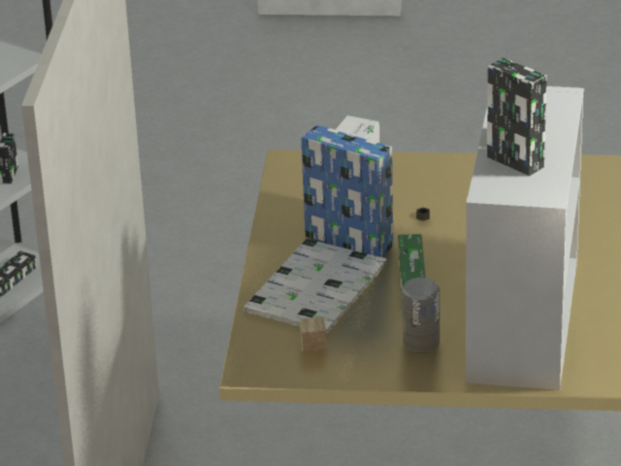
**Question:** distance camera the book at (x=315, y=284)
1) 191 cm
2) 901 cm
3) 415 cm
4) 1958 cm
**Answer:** 3

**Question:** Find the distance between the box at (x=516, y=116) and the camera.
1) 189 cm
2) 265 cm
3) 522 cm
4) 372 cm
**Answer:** 4

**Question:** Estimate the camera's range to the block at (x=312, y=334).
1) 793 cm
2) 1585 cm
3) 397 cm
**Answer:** 3

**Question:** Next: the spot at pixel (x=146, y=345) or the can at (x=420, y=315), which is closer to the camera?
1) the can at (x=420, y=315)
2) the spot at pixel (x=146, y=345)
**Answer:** 1

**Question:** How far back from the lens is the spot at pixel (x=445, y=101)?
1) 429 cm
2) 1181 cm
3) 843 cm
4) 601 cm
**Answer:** 4

